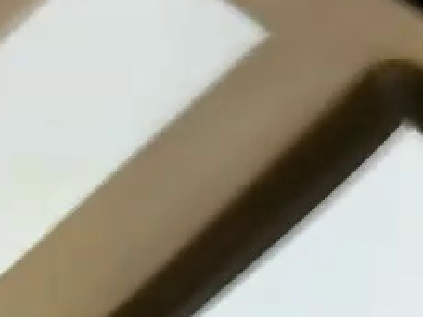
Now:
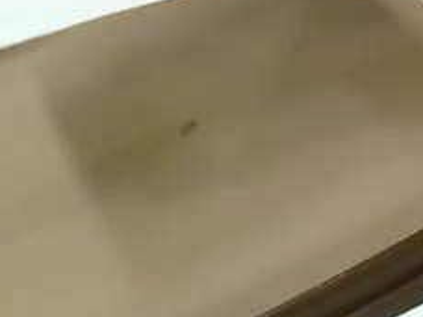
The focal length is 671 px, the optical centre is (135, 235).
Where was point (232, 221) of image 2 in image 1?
[114, 186]
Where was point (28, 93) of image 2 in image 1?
out of view
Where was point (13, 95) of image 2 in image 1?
out of view
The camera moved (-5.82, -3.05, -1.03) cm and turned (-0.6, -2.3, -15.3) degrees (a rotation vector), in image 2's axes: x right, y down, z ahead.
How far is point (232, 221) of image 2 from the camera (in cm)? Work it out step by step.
Match in image 1: (114, 186)
Lens distortion: small
Without the rotation = (114, 186) rotated by (0.6, 2.3, 15.3) degrees = (155, 179)
Disparity in x = 155 - 232 = -77 px
Pixels from centre = 155 - 135 = 20 px
Depth = (focal length * move right - pixels from centre * move ahead) / disparity = (671 * (-5.82) - 20 * (-1.03)) / (-77) = (-3905.22 - (-20.6)) / (-77) = -3884.62 / (-77) = 50.4 cm
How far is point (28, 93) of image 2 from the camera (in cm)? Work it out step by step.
Match in image 1: out of view, so can't triangulate
Depth by eye: about 65.5 cm
